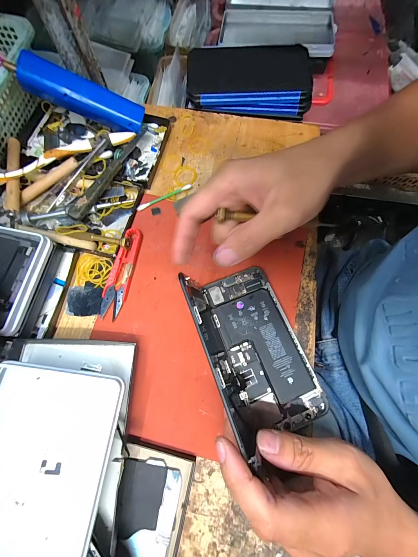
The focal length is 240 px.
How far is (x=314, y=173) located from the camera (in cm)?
17.1

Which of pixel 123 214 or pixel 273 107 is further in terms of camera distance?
pixel 273 107

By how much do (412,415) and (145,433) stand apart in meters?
0.272

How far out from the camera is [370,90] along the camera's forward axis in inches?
15.32

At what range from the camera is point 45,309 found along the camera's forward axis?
260 mm

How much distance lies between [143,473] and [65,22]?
438 millimetres

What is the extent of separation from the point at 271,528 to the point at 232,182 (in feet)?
0.682

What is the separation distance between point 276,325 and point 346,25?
0.542 meters

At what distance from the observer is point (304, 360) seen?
23.9 centimetres

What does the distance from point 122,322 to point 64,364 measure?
0.063 metres

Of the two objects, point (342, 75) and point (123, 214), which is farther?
point (342, 75)

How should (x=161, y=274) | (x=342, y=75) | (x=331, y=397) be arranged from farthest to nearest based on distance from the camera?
(x=342, y=75) > (x=331, y=397) > (x=161, y=274)

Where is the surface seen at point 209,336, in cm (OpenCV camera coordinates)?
(0.0, 6.0, 25.0)

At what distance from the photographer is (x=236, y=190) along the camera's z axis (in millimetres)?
177

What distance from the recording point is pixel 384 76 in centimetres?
39.6

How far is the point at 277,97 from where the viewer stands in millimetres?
332

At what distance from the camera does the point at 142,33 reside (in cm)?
50.5

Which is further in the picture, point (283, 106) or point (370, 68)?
point (370, 68)

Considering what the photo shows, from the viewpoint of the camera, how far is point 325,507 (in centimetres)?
14.5

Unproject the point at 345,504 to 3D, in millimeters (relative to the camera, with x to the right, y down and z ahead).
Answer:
(84, 139, 150)

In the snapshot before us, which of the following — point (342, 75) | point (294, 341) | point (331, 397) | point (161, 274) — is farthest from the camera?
point (342, 75)

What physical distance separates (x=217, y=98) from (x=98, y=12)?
434 mm

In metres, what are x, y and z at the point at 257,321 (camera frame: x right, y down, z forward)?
(0.050, 0.045, 0.249)
